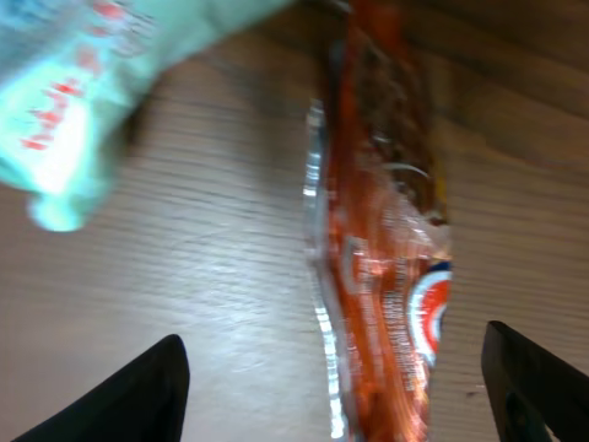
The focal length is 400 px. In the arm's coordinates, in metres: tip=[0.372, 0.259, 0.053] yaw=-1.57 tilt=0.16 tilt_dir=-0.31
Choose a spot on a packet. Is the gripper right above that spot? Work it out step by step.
Packet: at (379, 251)
Going straight down, the gripper lands at: (318, 265)
Error right in the picture ≈ 0.017 m
Error up in the picture ≈ 0.020 m
Picture right, in the arm's axes = (cos(yaw), sin(yaw)) = (cos(-1.57), sin(-1.57)) = (0.001, -1.000)
Picture up, in the arm's axes = (-sin(yaw), cos(yaw)) = (1.000, 0.001)
Move = error right * picture right + error up * picture up = 0.017 * (0.001, -1.000) + 0.020 * (1.000, 0.001) = (0.020, -0.017) m
New position = tip + move = (0.372, 0.259) + (0.020, -0.017) = (0.392, 0.242) m
Length of the move = sqrt(0.020^2 + (-0.017)^2) = 0.026 m
Lined up (within 0.02 m)? 0.026 >= 0.02, so no
